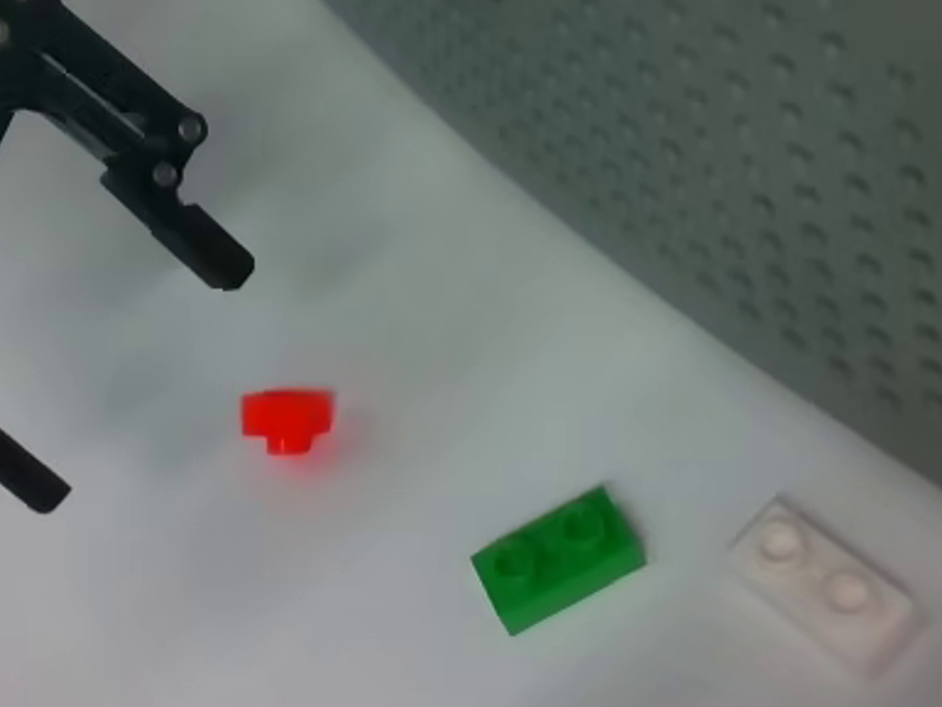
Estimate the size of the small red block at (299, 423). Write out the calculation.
True span ≈ 2.2 cm
Endpoints: (238, 423), (333, 423)
Apparent span = 333 − 238 = 95 px
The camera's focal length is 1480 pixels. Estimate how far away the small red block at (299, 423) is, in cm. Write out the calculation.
Distance from the camera = focal length × true span ÷ apparent span = 1480 × 2.2 ÷ 95 = 34.3 cm
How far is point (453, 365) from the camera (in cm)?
33.9
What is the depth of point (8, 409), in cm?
38.0
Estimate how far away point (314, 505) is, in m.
0.332
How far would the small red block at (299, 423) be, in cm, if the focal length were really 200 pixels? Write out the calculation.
Distance from the camera = focal length × true span ÷ apparent span = 200 × 2.2 ÷ 95 = 4.6 cm
